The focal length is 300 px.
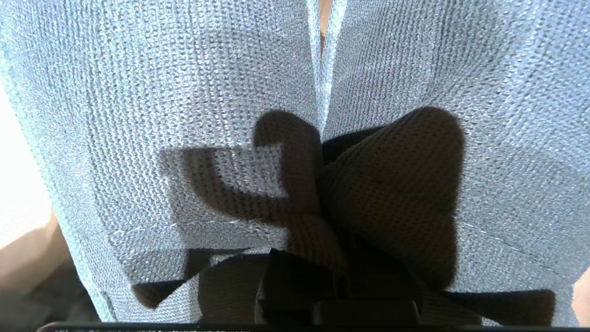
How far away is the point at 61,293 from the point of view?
526 mm

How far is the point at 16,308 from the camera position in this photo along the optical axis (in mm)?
526
